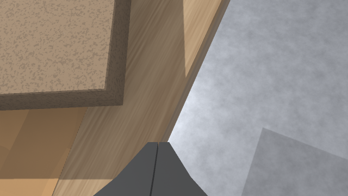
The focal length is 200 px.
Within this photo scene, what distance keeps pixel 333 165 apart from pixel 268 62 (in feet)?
1.672

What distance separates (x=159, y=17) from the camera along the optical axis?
0.173m

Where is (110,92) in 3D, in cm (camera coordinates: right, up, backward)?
(-4.0, 0.4, -12.7)

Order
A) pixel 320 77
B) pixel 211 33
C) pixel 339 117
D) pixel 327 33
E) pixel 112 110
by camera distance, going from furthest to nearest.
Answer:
1. pixel 327 33
2. pixel 320 77
3. pixel 339 117
4. pixel 211 33
5. pixel 112 110

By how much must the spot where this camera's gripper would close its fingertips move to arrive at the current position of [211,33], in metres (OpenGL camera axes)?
(0.041, 0.083, -0.059)

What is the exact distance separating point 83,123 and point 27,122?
0.144ft

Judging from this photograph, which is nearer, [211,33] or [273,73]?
[211,33]

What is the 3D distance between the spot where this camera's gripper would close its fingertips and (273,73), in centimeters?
99.6

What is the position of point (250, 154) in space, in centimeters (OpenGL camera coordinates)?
(32.2, -23.9, -86.3)

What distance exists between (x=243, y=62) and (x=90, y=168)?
0.986m

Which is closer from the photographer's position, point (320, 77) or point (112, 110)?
point (112, 110)

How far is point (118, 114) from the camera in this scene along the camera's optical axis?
5.80 inches

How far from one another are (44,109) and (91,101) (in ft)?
0.145

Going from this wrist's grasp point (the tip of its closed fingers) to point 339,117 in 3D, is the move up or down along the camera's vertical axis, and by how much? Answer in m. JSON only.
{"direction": "down", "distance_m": 0.055}

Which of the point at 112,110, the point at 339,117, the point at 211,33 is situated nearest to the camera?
the point at 112,110

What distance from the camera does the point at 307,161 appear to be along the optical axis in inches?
32.67

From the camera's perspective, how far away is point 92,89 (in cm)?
12.1

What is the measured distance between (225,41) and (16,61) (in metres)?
1.036

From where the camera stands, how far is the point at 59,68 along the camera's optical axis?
129 millimetres

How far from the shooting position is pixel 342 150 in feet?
2.725

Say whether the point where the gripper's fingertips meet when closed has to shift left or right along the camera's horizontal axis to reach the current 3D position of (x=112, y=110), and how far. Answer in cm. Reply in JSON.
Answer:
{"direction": "left", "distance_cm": 3.7}

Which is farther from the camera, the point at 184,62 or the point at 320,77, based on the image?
the point at 320,77

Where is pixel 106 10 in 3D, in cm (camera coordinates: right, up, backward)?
(-4.6, 6.0, -14.1)

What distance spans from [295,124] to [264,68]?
29.1 cm

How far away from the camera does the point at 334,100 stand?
0.900 meters

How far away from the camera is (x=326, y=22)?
3.403 feet

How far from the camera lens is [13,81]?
0.423 ft
